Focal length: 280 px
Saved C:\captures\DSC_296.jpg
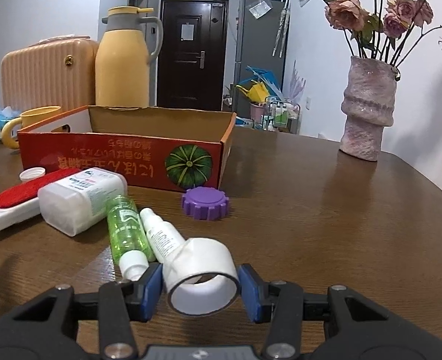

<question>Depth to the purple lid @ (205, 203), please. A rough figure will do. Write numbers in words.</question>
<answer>thirty centimetres</answer>
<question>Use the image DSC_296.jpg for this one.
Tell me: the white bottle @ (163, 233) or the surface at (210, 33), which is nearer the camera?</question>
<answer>the white bottle @ (163, 233)</answer>
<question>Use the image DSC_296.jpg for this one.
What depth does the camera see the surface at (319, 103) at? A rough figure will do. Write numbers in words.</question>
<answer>one hundred sixty-five centimetres</answer>
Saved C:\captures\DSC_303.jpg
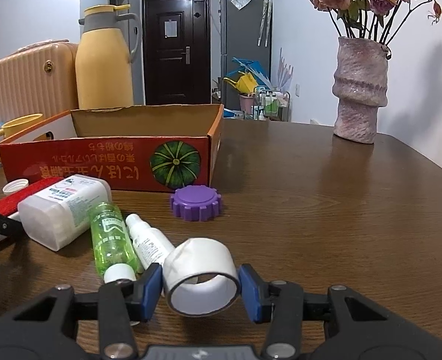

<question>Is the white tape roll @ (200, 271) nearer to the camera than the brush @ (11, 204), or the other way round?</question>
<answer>the white tape roll</answer>
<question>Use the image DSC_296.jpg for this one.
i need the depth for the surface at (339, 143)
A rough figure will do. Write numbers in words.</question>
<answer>seventy-two centimetres</answer>
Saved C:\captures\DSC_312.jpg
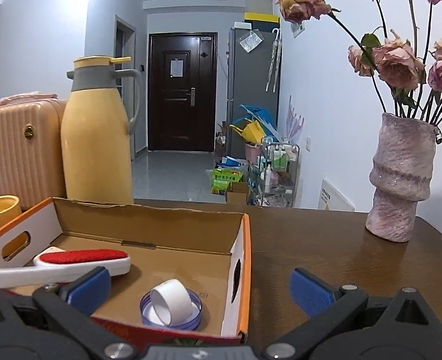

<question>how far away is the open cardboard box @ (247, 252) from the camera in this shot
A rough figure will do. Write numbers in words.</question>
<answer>twenty-nine centimetres</answer>
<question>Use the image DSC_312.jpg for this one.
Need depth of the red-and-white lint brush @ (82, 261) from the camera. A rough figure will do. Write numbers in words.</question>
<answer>twenty-seven centimetres</answer>
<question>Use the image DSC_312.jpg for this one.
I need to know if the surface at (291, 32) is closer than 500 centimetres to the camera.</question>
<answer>yep</answer>
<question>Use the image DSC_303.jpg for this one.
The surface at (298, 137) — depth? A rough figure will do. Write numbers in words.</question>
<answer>fifty-eight centimetres</answer>
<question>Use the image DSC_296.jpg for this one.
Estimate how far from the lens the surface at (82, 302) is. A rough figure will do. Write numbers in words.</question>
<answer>eight centimetres</answer>
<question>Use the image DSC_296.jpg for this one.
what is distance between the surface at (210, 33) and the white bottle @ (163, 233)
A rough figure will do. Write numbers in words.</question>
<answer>four hundred eighty-four centimetres</answer>
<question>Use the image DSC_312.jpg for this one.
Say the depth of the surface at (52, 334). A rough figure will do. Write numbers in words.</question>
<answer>five centimetres</answer>
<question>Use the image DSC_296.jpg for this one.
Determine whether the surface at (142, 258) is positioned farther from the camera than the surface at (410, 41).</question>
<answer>nope</answer>
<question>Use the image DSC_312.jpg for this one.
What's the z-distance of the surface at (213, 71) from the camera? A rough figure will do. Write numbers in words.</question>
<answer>four hundred forty-three centimetres</answer>
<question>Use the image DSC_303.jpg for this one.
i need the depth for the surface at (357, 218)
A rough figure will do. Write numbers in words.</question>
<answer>twenty-nine centimetres</answer>
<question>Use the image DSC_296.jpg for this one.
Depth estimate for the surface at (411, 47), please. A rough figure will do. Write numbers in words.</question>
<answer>sixty-one centimetres</answer>
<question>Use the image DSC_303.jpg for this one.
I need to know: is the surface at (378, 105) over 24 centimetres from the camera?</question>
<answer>yep</answer>
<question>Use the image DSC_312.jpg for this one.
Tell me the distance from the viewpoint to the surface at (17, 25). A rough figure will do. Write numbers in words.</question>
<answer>two hundred fifteen centimetres</answer>
